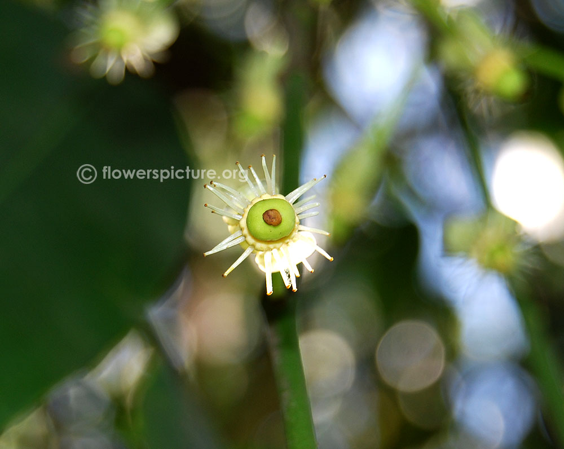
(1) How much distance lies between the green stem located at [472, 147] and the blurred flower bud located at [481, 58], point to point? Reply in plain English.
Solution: Somewhere around 0.4 in.
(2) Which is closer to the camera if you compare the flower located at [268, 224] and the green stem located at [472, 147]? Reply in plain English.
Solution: Going with the flower.
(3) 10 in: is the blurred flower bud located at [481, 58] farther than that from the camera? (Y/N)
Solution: N
